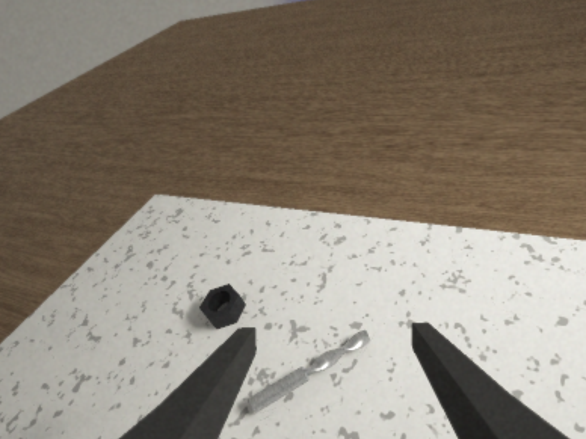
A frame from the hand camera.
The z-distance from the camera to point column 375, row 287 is 310 millimetres.
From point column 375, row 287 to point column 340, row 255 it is 52 millimetres.
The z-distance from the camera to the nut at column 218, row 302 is 346 millimetres.
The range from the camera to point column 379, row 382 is 253 millimetres.
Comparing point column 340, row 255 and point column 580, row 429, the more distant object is point column 340, row 255.
